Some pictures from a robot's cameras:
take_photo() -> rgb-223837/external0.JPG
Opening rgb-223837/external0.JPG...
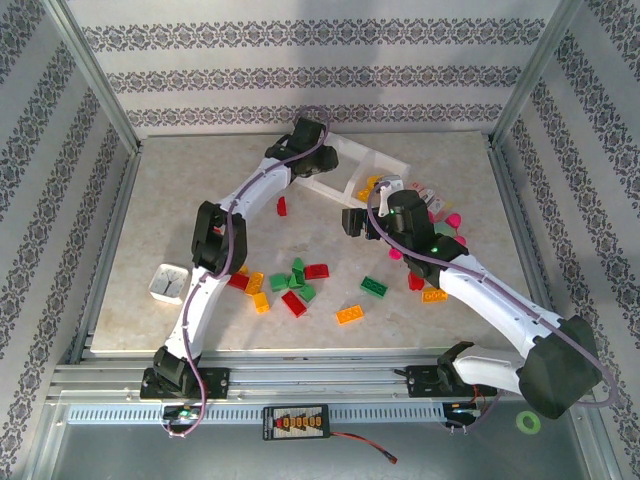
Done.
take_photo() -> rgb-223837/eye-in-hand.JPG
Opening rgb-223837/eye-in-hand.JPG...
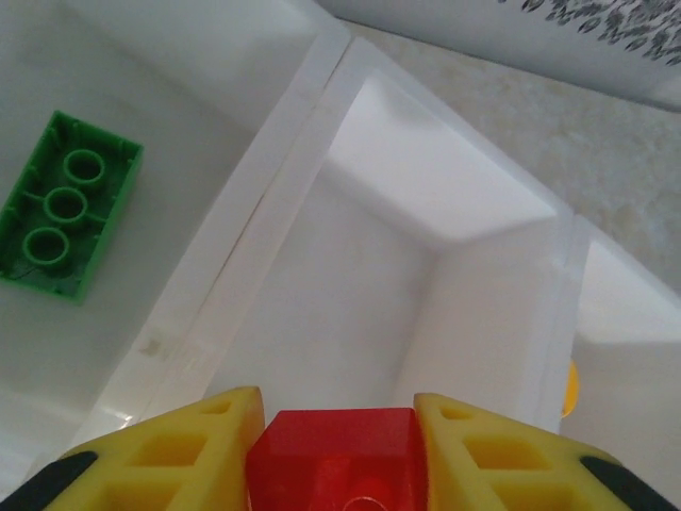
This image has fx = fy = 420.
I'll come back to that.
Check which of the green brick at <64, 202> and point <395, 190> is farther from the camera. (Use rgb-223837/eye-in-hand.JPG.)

Point <395, 190> is further.

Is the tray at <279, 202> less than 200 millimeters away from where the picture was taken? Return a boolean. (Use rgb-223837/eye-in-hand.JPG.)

true

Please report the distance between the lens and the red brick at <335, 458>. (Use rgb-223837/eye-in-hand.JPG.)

About 74 millimeters from the camera.

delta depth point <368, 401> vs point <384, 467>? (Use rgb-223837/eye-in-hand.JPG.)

Point <368, 401> is 133 millimeters farther back.

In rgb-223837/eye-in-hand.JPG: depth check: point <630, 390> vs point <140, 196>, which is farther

Point <630, 390> is deeper.

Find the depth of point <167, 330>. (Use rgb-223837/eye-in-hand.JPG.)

Maybe 102 millimeters.

